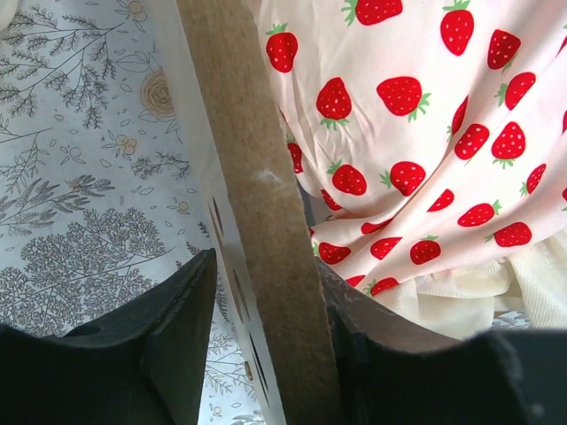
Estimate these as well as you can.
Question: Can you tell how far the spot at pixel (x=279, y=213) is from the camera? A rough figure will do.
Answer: 3 inches

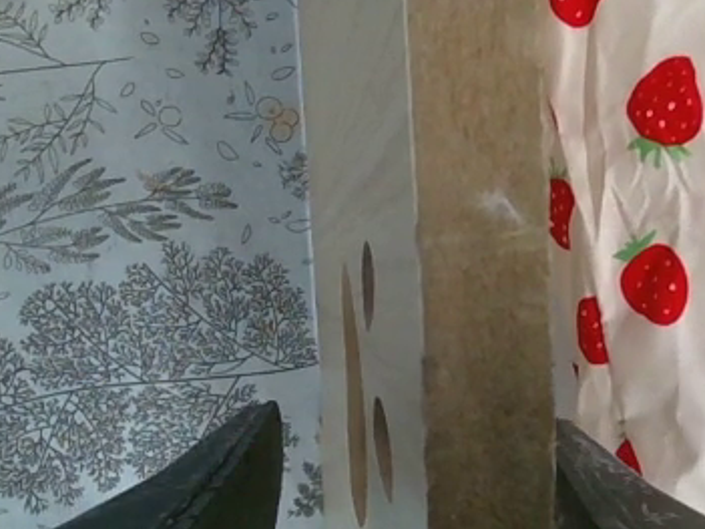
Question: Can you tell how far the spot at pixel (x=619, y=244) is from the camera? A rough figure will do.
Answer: 7 inches

